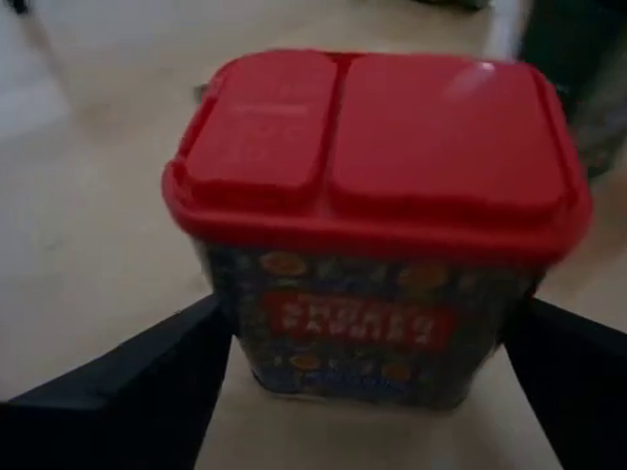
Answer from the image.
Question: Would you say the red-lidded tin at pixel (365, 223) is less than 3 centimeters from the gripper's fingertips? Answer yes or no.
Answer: No

